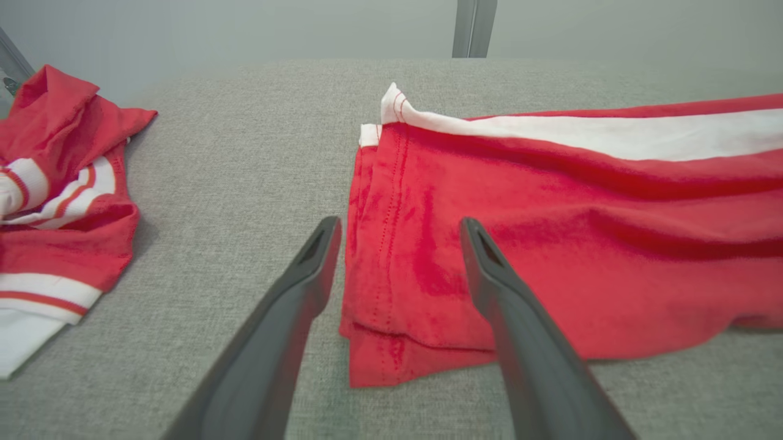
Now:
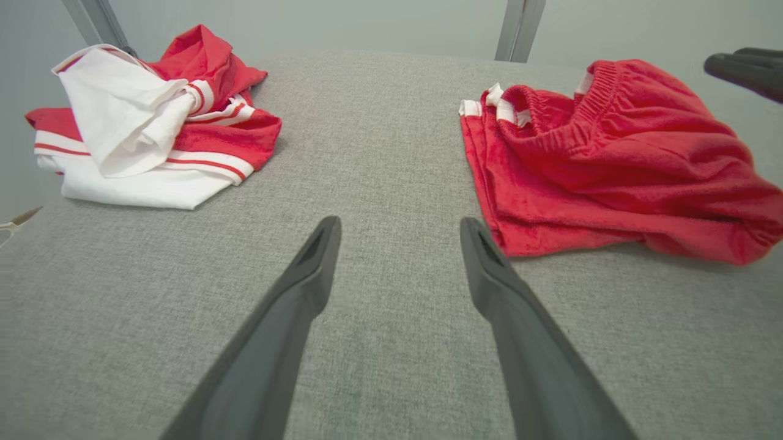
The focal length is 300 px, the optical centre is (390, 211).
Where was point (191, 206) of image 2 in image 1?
[5, 373]
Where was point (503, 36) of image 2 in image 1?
[459, 22]
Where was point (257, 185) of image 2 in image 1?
[105, 319]
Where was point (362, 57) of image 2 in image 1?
[283, 73]
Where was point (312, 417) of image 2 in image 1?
out of view
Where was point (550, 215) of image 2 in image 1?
hidden
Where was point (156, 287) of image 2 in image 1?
out of view
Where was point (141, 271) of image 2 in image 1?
out of view
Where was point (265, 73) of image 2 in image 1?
[154, 113]
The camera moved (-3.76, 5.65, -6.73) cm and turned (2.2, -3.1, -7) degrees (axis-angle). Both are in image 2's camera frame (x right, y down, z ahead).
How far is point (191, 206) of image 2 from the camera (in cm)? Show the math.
Match in image 1: (5, 373)
Lens distortion: too large to triangulate
Estimated depth ≈ 18.6 cm
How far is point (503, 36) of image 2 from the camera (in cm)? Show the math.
Match in image 1: (459, 22)
Lens distortion: small
Without the rotation = (459, 22) rotated by (-2.2, 3.1, 7) degrees = (496, 45)
Disparity in y = 45 − 36 = 9 px, too small to triangulate
Estimated depth ≈ 63.0 cm
